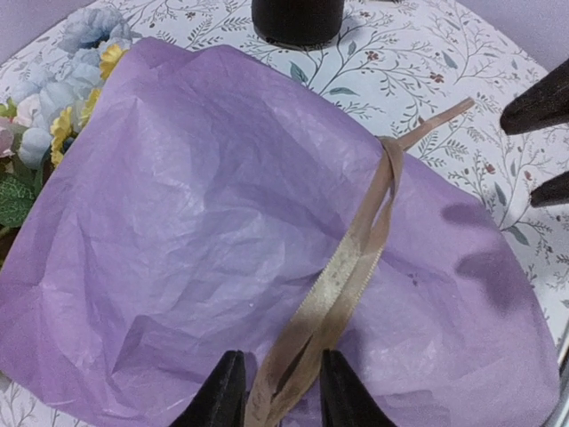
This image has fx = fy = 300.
[request] To get to the paper at pixel (190, 218), does the tan ribbon at pixel (289, 369) need to travel up or down in the frame? Format: JSON
[reply] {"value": "up"}
[request] right or left: gripper position relative to the paper at pixel (190, 218) in the photo? Format: JSON
[reply] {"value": "right"}
[request] With the paper at pixel (190, 218) as the reference, is the tan ribbon at pixel (289, 369) to its left or right in the image? Format: JSON
[reply] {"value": "right"}
